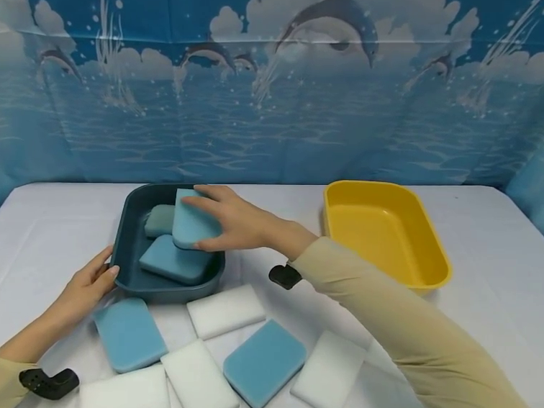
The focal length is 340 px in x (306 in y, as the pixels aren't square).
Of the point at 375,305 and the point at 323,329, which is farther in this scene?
the point at 323,329

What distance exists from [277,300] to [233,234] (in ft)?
0.530

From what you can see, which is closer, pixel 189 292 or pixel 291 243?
pixel 291 243

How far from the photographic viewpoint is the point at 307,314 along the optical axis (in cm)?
49.2

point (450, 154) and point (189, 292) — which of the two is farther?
point (450, 154)

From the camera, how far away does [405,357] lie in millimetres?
321

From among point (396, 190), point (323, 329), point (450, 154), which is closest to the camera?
point (323, 329)

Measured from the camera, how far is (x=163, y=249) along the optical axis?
0.518 metres

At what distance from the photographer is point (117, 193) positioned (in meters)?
0.681

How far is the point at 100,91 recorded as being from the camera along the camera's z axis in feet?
1.706

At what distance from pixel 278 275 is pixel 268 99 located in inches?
12.57

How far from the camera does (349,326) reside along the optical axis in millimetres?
479

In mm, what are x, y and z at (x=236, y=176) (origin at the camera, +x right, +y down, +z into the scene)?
(-75, -63, 700)

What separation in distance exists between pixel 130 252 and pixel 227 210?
22.1cm

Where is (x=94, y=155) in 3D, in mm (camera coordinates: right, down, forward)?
(-334, -102, 617)

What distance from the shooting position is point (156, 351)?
16.16 inches

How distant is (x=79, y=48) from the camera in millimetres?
479

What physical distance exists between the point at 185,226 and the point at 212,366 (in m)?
0.203

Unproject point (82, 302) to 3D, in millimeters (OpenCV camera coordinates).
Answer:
(-233, 134, 388)

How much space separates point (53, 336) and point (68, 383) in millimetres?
62

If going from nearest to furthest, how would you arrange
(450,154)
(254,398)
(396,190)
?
1. (254,398)
2. (396,190)
3. (450,154)

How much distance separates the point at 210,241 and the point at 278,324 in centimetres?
15.6

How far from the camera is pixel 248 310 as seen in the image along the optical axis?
0.477 meters
